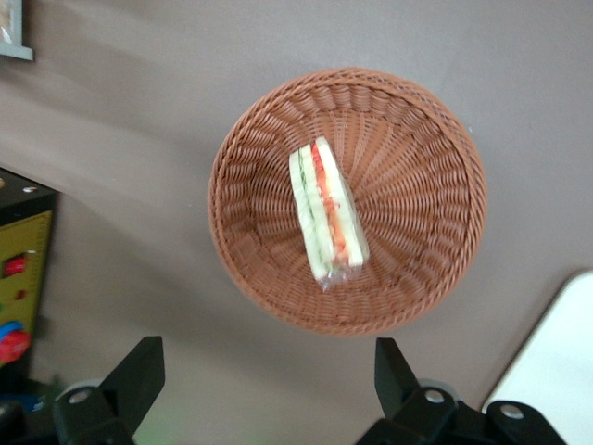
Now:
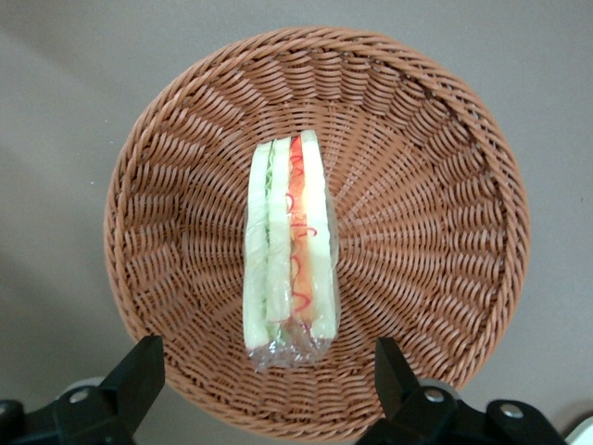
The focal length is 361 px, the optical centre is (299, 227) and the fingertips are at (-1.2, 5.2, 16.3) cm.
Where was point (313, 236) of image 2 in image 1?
[338, 208]
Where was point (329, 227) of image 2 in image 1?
[347, 200]
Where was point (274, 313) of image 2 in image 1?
[326, 257]
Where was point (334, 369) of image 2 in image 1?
[379, 284]
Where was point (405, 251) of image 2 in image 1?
[406, 197]
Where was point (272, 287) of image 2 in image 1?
[322, 244]
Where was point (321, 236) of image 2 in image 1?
[343, 207]
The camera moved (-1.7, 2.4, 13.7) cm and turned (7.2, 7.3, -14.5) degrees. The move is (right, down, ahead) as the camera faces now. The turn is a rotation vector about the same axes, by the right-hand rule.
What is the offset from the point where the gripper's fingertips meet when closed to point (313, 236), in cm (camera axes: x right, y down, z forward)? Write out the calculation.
In image 1: (338, 208)
Lens distortion: small
Corrected for the turn = (338, 208) rotated by (-7.2, -7.3, 14.5) degrees = (290, 258)
Shift in x = 290 - 313 = -23 px
Pixels from centre = 290 - 299 = -9 px
Depth = (focal length * move right - pixels from centre * move ahead) / shift = (361 * (-1.7) - (-9) * 13.7) / (-23) = (-613.7 - (-123.3)) / (-23) = -490.4 / (-23) = 21.3 cm
Right of the camera = (x - centre x) * depth / focal length = (313 - 299) * 21.3 / 361 = 0.8 cm
Down from the camera = (y - centre y) * depth / focal length = (236 - 227) * 21.3 / 361 = 0.5 cm
From the fingertips = (right, down, depth) - fingertips = (0.8, 0.5, 21.3) - (-1.2, 5.2, 16.3) = (2.0, -4.7, 5.0) cm
Between the fingers? no
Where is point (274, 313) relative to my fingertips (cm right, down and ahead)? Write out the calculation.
In image 1: (326, 257)
Lens distortion: small
Corrected for the turn = (326, 257) rotated by (-7.2, -7.3, 14.5) degrees = (266, 303)
Shift in y = 303 - 313 = -10 px
Pixels from centre = 303 - 227 = 76 px
Depth = (focal length * move down - pixels from centre * move ahead) / shift = (361 * 2.4 - 76 * 13.7) / (-10) = (866.4 - 1041.2) / (-10) = -174.8 / (-10) = 17.5 cm
Right of the camera = (x - centre x) * depth / focal length = (274 - 299) * 17.5 / 361 = -1.2 cm
Down from the camera = (y - centre y) * depth / focal length = (313 - 227) * 17.5 / 361 = 4.2 cm
From the fingertips = (right, down, depth) - fingertips = (-1.2, 4.2, 17.5) - (-1.2, 5.2, 16.3) = (0.0, -1.0, 1.2) cm
Between the fingers? maybe
